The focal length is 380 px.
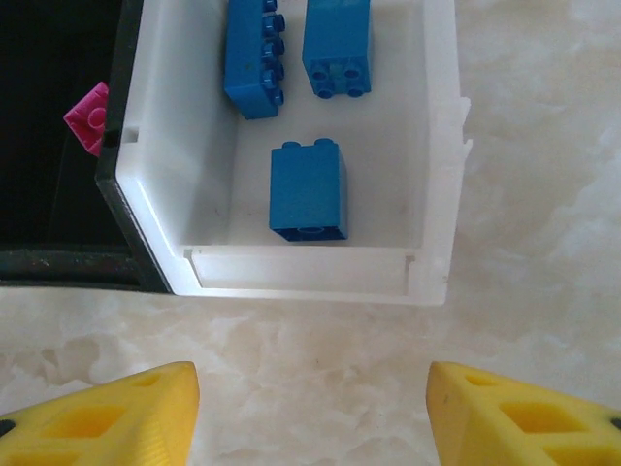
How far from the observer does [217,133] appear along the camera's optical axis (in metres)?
0.202

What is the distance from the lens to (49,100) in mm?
238

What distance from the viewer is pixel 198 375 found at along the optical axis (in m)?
0.200

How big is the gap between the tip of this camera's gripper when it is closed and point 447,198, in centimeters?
7.2

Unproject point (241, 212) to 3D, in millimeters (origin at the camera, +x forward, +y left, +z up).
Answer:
(212, 39, 14)

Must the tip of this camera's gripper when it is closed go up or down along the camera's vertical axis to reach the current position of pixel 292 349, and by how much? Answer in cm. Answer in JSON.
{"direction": "down", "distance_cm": 2.1}

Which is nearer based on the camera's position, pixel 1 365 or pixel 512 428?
pixel 512 428

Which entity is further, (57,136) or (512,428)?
(57,136)

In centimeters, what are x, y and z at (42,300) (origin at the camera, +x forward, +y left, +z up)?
(23.1, 16.5, -3.9)

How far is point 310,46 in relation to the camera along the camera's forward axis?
18.5cm

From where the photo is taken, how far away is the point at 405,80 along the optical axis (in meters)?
0.207

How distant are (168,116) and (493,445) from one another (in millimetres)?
156

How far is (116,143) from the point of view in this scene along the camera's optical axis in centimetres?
14.4

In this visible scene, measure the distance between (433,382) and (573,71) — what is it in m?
0.185

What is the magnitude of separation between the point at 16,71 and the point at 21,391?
18.7 cm

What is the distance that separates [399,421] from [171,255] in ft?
0.418

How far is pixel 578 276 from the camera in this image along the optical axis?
0.559 ft

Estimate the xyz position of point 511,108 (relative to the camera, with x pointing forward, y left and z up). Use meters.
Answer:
(0.192, -0.102, 0.065)

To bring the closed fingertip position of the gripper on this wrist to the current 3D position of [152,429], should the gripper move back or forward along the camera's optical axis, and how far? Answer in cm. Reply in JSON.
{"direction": "back", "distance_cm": 2.5}

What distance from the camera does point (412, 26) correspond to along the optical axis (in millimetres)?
213

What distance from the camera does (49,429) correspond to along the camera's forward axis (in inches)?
2.45

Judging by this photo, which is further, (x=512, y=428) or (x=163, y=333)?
(x=163, y=333)

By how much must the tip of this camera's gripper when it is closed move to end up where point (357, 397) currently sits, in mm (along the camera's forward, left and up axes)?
(87, -22, -41)

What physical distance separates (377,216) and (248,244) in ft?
0.230

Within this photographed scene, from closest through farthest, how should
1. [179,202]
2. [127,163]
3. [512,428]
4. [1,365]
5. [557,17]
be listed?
[512,428] → [127,163] → [179,202] → [557,17] → [1,365]

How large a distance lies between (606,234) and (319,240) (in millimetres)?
132

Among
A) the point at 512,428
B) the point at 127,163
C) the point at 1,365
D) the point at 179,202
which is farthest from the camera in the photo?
the point at 1,365
